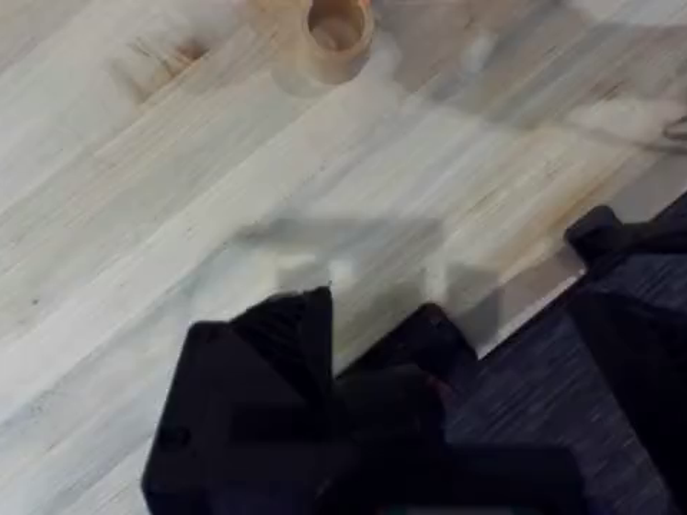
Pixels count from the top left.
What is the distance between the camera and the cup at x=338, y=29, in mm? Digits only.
417
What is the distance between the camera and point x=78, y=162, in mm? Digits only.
438
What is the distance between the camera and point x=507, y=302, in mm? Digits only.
467
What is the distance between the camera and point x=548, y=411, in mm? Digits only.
1314
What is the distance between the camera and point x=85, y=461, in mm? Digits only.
442
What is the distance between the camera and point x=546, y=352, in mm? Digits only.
1307
